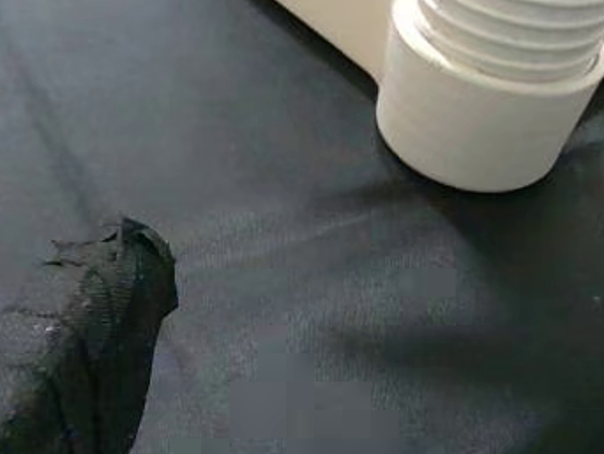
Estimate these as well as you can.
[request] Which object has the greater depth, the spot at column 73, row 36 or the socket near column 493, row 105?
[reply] the spot at column 73, row 36
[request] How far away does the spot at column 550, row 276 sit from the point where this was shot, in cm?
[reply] 16.3cm
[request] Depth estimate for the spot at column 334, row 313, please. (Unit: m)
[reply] 0.152m
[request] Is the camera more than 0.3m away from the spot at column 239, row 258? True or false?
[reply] false
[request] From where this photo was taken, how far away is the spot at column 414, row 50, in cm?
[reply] 16.6cm
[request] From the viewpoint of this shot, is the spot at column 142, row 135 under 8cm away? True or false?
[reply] false
